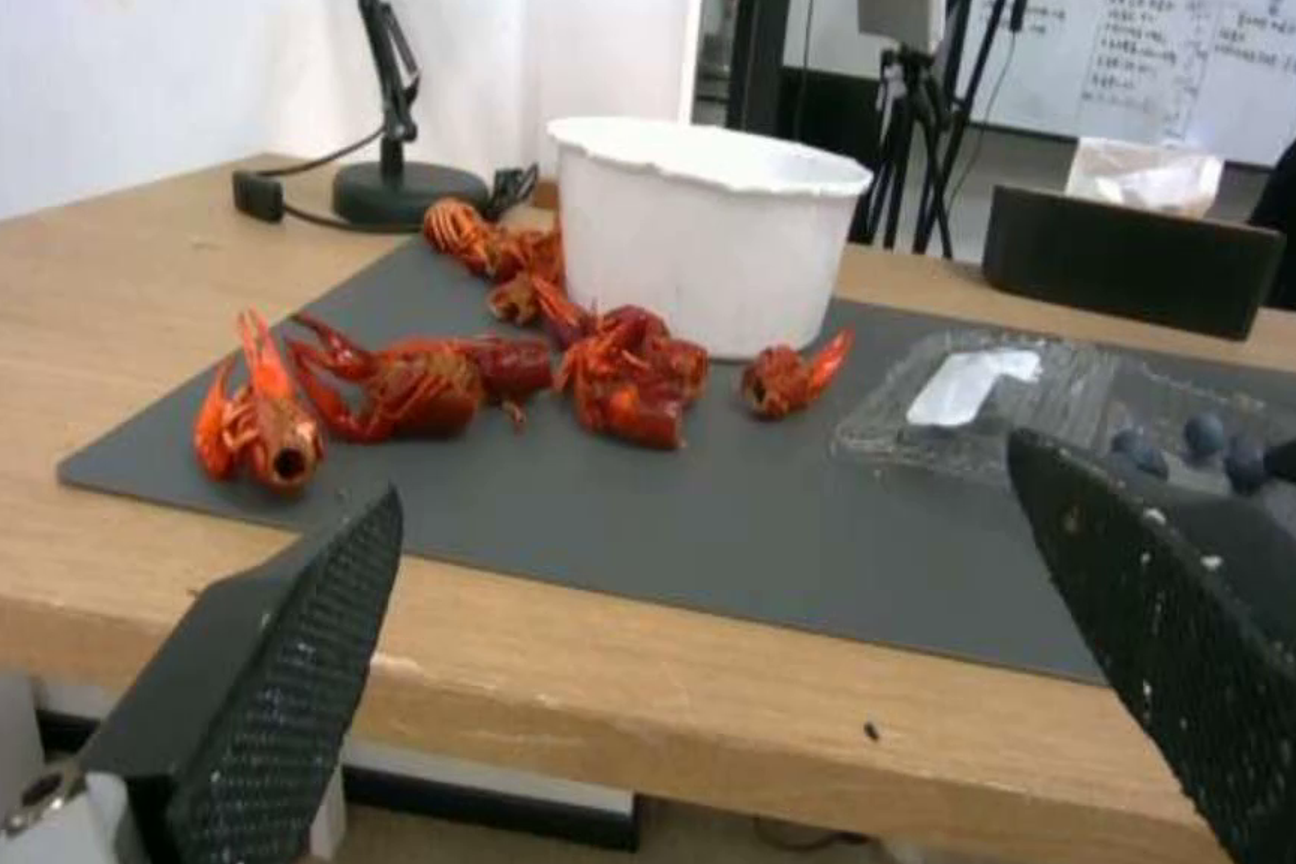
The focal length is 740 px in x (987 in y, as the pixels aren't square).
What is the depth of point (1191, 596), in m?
0.08
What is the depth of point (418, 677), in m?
0.23
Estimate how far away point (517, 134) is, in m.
0.82
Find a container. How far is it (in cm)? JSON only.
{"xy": [712, 228], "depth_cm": 42.5}
